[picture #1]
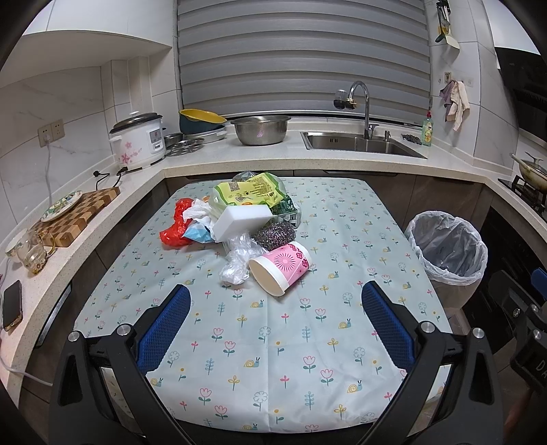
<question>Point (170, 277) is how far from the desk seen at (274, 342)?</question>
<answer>9.1 inches</answer>
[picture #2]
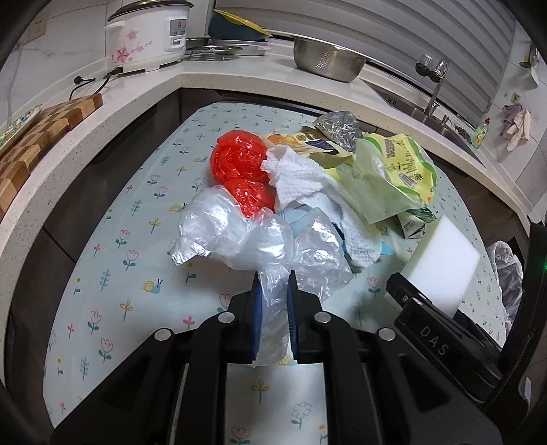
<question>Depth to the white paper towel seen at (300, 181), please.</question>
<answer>6.9 inches</answer>
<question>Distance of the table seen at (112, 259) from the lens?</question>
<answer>6.6 inches</answer>
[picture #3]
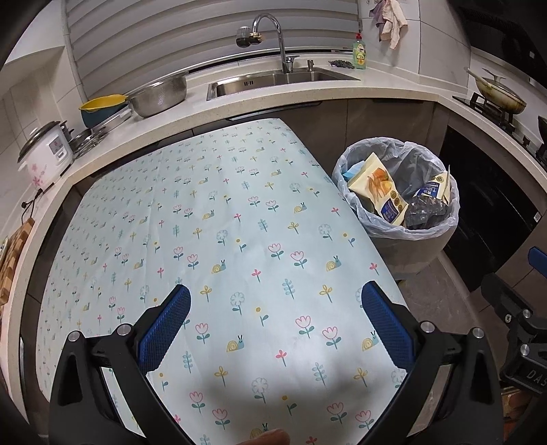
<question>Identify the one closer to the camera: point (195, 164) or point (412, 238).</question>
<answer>Point (412, 238)</answer>
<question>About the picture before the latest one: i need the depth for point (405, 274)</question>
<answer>5.8 inches</answer>
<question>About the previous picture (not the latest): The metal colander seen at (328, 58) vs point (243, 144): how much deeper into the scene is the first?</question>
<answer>9.9 inches</answer>
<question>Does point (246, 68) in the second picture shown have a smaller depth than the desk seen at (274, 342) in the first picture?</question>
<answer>No</answer>
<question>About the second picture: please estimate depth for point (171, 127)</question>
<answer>17.6 inches</answer>
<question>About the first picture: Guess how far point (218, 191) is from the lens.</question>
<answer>15.9 inches</answer>
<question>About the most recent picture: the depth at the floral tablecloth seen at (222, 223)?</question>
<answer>11.7 inches</answer>
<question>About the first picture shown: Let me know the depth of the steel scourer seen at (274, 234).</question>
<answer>15.3 inches</answer>
